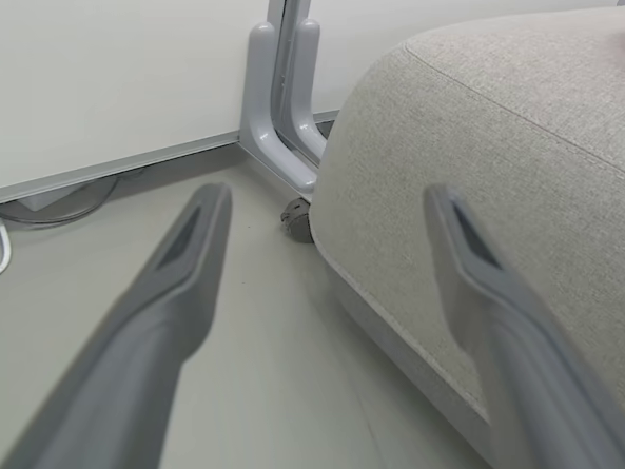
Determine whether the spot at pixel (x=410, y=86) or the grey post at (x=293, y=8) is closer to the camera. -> The spot at pixel (x=410, y=86).
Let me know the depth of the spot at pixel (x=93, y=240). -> 0.657m.
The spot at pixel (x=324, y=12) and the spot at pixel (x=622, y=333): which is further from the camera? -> The spot at pixel (x=324, y=12).
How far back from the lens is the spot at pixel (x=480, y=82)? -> 0.365m.
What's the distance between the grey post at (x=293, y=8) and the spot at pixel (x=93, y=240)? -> 0.395m.
